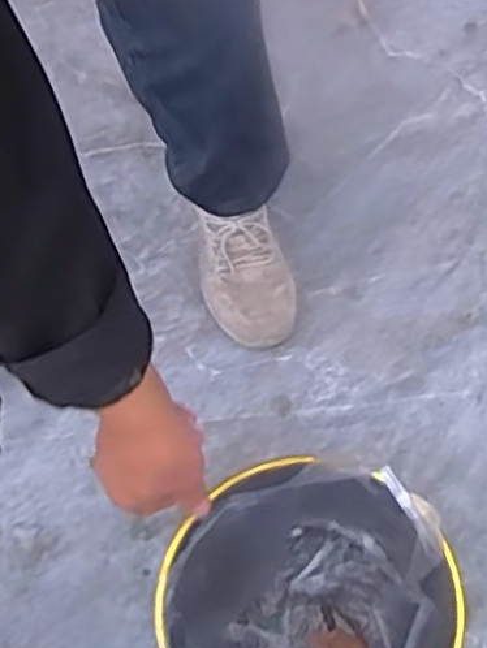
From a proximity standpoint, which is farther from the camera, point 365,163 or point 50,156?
point 365,163

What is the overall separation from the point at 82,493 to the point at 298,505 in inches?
11.49

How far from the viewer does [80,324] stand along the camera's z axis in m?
0.432

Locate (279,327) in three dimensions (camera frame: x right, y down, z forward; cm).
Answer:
(4.0, 0.4, 92.6)

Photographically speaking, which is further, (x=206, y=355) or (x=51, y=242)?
(x=206, y=355)

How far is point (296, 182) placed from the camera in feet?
3.325

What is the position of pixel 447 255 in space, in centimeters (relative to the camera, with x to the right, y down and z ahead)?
(23.7, -8.0, 96.9)

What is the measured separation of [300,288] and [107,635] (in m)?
0.431

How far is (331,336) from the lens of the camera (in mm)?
945

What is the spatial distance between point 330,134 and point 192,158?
27.8 cm

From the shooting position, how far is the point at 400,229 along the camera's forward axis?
3.247 ft

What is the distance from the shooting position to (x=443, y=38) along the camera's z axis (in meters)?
1.037

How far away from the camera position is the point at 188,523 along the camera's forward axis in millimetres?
654

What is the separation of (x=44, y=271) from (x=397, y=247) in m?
0.649

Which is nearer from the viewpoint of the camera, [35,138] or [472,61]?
[35,138]

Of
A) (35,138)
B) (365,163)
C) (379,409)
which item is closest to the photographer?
(35,138)

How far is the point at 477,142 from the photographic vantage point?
39.27 inches

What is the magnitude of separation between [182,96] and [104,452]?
0.949 ft

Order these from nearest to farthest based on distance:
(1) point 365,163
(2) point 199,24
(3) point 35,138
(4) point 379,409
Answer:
(3) point 35,138, (2) point 199,24, (4) point 379,409, (1) point 365,163

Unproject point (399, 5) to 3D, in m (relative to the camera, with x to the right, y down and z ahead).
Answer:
(0.195, -0.397, 1.058)

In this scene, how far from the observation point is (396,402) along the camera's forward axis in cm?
92.1

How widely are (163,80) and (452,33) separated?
0.526 m

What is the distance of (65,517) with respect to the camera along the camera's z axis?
92.2 centimetres
